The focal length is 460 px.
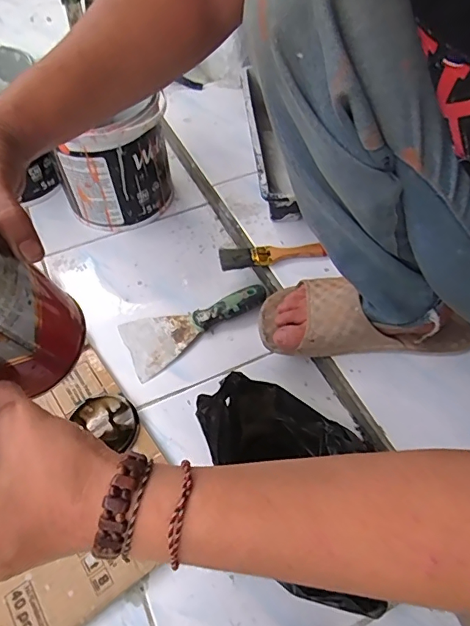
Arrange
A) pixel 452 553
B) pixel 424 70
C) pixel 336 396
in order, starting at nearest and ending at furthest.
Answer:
1. pixel 452 553
2. pixel 424 70
3. pixel 336 396

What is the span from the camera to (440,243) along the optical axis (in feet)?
1.235

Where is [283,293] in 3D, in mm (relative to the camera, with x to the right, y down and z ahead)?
(64, -25, 608)

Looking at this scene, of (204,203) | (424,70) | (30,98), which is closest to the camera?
(424,70)

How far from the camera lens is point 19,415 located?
0.228 m

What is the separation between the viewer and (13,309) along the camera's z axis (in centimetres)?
28.5

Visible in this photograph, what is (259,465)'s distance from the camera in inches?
9.62

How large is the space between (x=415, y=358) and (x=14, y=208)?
49.3cm

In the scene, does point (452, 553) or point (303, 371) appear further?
point (303, 371)

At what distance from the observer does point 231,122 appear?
86.3 cm

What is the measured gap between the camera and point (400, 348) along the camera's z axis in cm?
57.0

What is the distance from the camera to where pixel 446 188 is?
334mm

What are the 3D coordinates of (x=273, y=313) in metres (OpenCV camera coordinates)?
(0.049, 0.001, 0.594)

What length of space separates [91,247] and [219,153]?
11.19 inches

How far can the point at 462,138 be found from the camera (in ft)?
0.874

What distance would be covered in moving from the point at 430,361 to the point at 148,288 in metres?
0.401

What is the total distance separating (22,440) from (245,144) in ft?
2.348

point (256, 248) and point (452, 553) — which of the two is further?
point (256, 248)

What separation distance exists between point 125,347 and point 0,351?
324 mm

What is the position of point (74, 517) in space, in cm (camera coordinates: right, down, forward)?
(-7.3, 9.3, 20.9)

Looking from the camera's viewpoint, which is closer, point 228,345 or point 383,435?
point 383,435

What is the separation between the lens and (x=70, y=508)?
0.209 meters

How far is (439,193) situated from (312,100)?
0.117 meters
